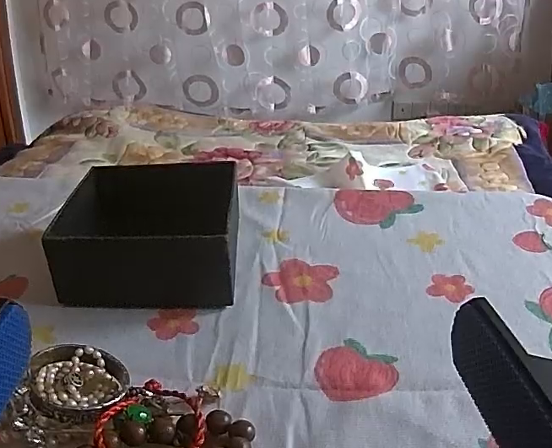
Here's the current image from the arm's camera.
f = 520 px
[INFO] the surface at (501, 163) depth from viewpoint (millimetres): 1186
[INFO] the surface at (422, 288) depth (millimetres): 363
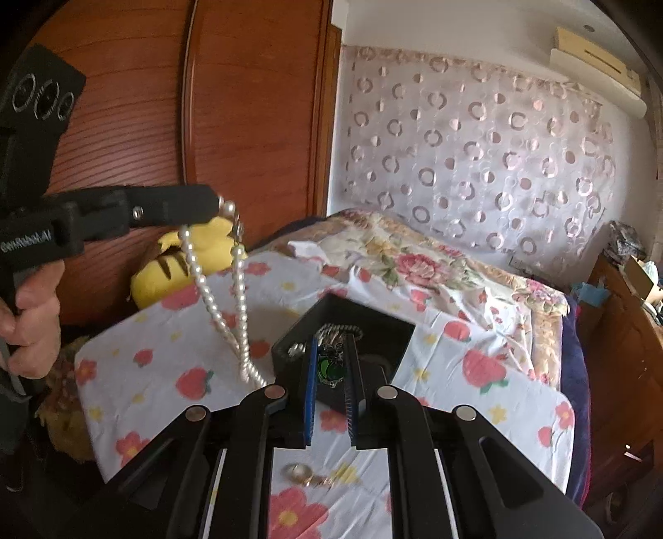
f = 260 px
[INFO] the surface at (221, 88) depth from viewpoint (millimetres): 660
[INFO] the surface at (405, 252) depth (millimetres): 1184
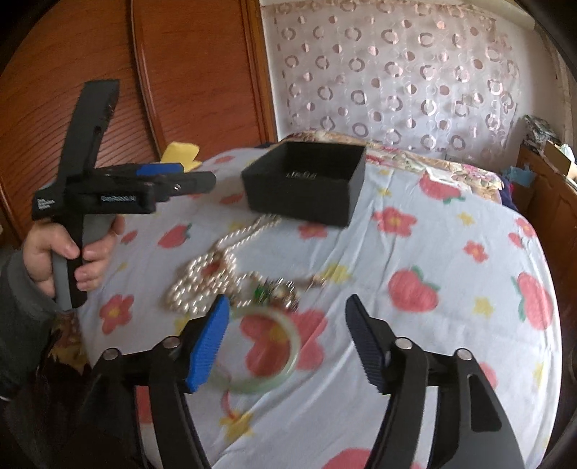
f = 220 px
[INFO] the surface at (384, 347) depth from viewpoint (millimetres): 71
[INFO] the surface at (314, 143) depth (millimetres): 306
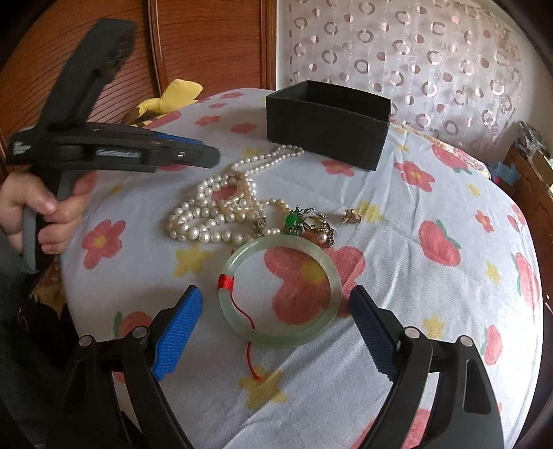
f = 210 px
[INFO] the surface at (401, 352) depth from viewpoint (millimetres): 61
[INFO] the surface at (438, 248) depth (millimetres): 139
